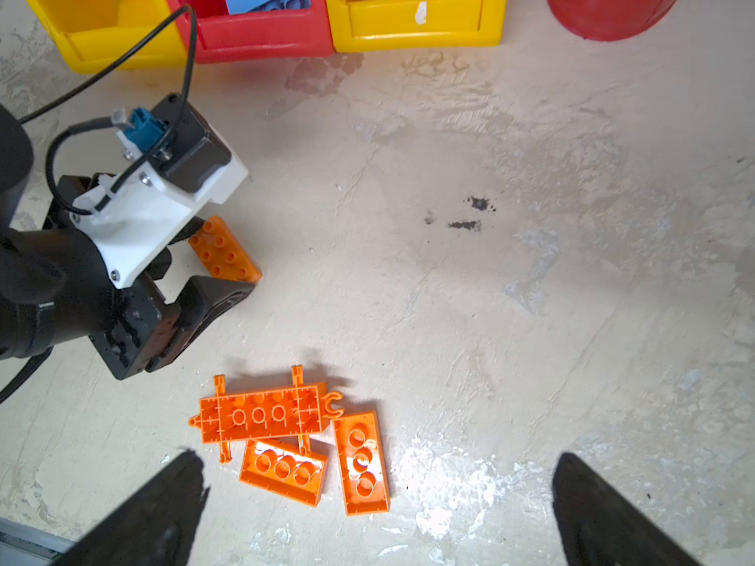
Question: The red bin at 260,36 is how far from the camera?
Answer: 10.7 in.

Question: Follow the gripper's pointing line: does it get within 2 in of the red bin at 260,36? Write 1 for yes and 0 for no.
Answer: 0

